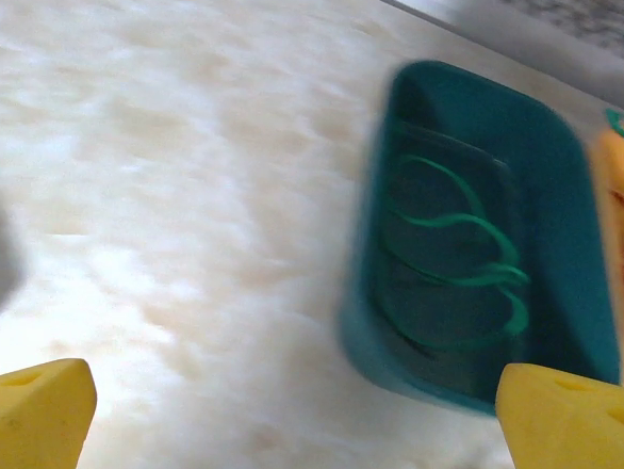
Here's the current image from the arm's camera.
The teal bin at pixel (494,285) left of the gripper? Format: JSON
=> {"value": false}
